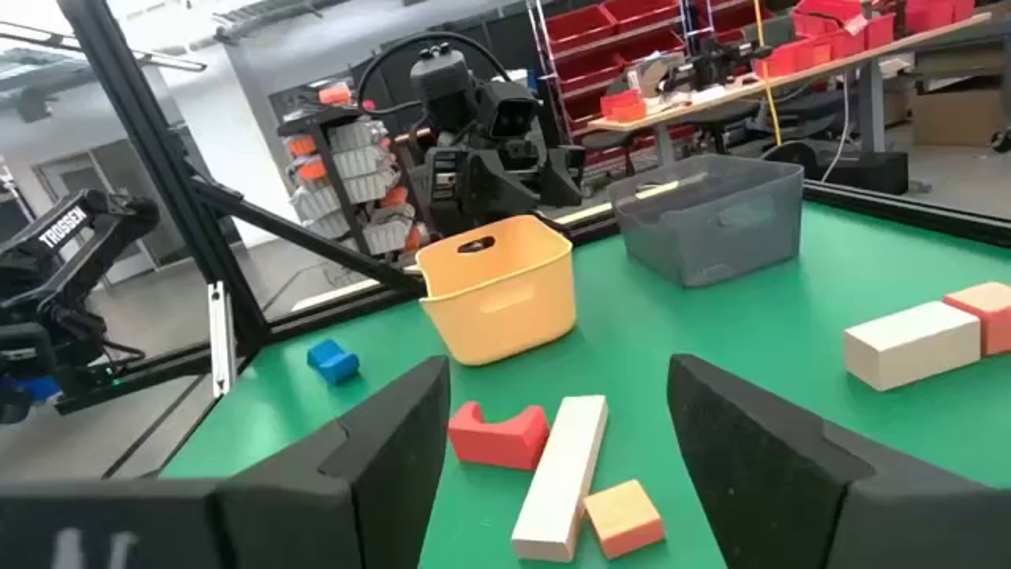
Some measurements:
On screen, must the red bar block near (503, 443) move down or up to reach the orange bin near (499, 299)?
Answer: Up
Does the orange bin near (499, 299) come in wider than 20 centimetres? Reply YES or NO.
Answer: NO
